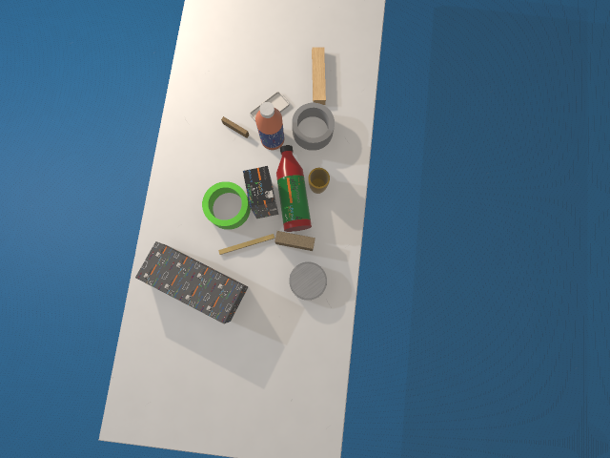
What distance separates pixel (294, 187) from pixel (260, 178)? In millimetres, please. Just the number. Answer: 94
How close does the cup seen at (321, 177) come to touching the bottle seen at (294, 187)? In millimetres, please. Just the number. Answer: 8
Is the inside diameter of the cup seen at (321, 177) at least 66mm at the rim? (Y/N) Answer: N
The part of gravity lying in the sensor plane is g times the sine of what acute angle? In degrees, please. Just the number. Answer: 10
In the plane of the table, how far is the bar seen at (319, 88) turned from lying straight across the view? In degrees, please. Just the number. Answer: 89
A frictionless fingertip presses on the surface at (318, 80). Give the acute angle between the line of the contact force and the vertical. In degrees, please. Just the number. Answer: 0
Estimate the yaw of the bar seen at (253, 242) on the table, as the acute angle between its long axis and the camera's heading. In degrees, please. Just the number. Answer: 70
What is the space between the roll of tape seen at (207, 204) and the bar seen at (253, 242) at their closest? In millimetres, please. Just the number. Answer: 40
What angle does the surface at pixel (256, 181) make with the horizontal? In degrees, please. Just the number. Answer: 0
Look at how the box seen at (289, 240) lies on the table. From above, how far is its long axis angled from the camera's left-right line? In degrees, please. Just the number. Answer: 11
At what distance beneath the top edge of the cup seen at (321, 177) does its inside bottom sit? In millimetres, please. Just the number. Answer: 60
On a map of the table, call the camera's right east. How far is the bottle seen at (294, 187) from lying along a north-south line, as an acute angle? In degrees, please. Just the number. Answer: 11
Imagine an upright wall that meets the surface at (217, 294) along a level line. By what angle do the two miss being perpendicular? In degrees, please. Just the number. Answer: 0
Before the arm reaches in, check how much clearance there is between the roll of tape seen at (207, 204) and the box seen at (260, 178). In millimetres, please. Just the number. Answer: 9
